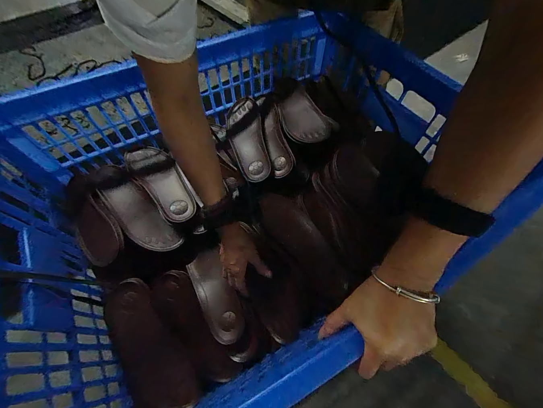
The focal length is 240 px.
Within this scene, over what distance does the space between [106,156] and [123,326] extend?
397 mm

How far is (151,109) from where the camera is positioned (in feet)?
1.895

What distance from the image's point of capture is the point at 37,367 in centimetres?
31.5

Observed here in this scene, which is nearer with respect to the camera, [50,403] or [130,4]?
[130,4]

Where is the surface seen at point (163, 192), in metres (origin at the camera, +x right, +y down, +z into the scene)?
(-0.245, -0.027, 0.551)

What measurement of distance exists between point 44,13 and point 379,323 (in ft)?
6.778

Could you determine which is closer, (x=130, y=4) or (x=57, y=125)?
(x=130, y=4)

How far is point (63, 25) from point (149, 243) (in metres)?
1.649

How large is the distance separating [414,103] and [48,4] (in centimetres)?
192.8

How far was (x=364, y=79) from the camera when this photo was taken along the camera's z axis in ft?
2.050

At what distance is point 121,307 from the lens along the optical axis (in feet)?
1.561

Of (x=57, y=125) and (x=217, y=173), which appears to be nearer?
(x=217, y=173)

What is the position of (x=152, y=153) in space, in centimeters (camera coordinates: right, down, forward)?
(-30.1, -12.8, 61.3)

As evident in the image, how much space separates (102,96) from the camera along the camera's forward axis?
0.509 metres

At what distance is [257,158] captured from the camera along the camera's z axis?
59.0 cm

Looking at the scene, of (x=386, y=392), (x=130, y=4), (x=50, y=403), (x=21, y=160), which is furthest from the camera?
(x=386, y=392)

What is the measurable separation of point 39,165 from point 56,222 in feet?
0.418

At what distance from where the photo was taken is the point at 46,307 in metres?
0.374

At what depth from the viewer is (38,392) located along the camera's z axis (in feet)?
0.990

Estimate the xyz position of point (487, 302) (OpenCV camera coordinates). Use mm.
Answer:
(645, 295, 723)

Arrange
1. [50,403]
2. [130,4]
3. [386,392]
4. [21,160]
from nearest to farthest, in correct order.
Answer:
[130,4] < [50,403] < [21,160] < [386,392]

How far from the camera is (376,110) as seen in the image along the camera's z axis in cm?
63.4

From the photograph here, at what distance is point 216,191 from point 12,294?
0.304m
